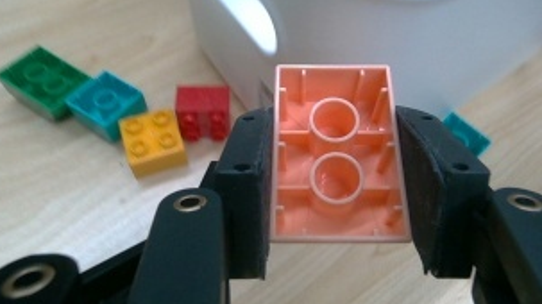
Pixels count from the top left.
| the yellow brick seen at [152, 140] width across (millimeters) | 31 |
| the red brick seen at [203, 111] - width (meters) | 0.03 |
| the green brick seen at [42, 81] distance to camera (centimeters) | 24 |
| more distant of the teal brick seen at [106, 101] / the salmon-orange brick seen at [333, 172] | teal brick |
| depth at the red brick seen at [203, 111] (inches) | 9 |
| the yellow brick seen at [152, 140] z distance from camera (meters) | 0.22 |
